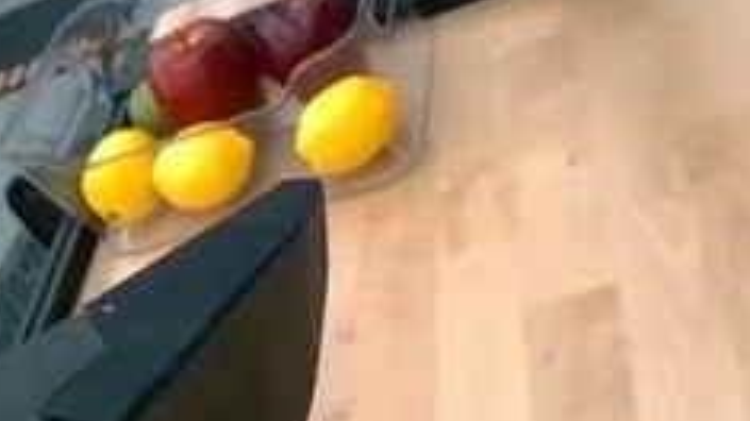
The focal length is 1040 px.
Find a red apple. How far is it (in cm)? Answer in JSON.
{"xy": [199, 55], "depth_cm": 67.3}
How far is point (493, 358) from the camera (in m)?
0.499
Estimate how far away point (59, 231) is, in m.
0.747
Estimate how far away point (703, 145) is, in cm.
55.0
